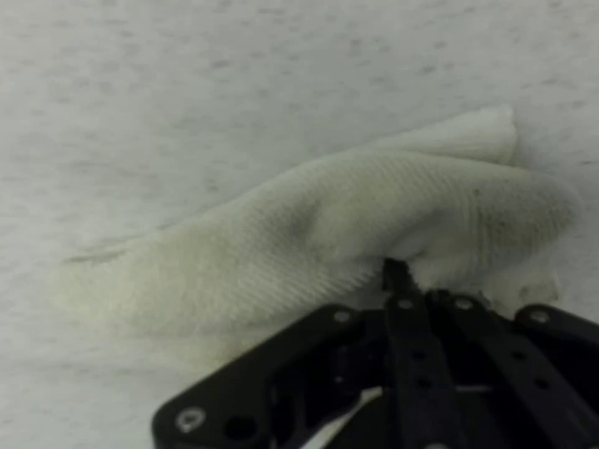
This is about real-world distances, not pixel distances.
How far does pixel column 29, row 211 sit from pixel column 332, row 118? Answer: 101 mm
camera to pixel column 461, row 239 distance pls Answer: 153 mm
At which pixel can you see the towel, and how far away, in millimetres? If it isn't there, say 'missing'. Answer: column 319, row 217, 149 mm
